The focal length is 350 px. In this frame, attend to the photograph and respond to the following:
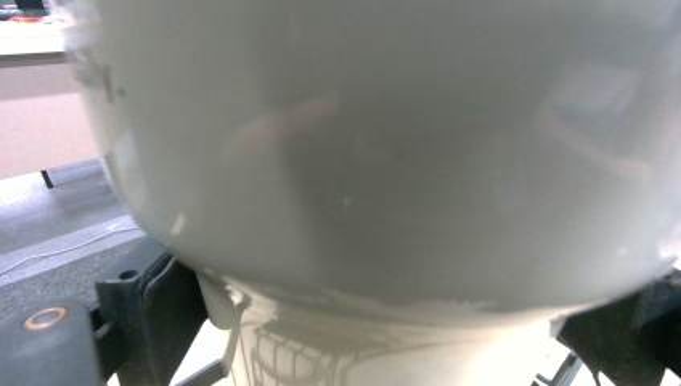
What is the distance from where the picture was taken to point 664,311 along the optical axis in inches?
2.56

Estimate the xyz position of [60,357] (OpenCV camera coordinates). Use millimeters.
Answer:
(-42, 25, 52)

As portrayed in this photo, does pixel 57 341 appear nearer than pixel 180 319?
Yes

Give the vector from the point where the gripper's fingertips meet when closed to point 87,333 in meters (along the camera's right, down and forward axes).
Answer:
(-0.052, 0.017, -0.056)

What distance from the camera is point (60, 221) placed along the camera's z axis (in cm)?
142.3

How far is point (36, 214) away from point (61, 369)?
1.869 metres

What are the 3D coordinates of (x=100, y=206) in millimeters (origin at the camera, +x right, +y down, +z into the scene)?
(-1057, 63, 1530)

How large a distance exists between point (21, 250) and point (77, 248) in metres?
0.191

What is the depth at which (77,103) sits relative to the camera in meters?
1.113

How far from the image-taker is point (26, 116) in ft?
3.426

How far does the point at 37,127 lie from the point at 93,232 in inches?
18.50

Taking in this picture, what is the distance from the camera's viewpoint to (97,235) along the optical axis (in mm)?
1356

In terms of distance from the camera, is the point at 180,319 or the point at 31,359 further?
the point at 180,319

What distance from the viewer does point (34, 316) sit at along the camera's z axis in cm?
6.1

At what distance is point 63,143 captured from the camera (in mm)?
1138

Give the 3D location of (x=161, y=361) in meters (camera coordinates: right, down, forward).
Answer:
(-0.036, 0.034, 0.070)

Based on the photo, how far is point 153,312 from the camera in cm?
6.7

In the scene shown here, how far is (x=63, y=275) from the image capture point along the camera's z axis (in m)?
1.165

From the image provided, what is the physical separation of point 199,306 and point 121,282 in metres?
0.023

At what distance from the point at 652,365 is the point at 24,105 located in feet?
4.653

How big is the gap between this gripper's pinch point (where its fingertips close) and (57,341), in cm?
8.2

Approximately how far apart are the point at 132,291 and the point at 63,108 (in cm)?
135.7
